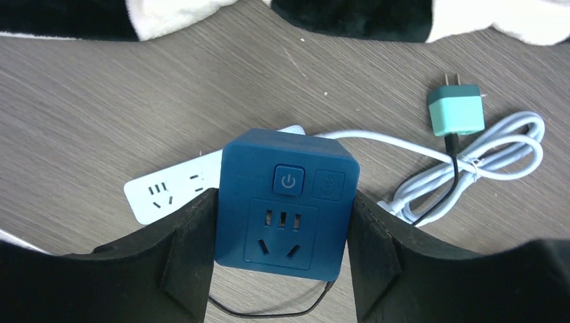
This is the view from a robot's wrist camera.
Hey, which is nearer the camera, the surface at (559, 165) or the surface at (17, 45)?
surface at (17, 45)

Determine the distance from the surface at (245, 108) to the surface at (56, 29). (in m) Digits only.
0.176

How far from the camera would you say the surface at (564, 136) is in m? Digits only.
0.317

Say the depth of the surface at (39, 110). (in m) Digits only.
0.270

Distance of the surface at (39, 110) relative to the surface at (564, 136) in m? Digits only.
0.542

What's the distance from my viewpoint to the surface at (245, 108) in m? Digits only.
0.285

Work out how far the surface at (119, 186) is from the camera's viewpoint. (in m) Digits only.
0.288

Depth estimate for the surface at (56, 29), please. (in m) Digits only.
0.250

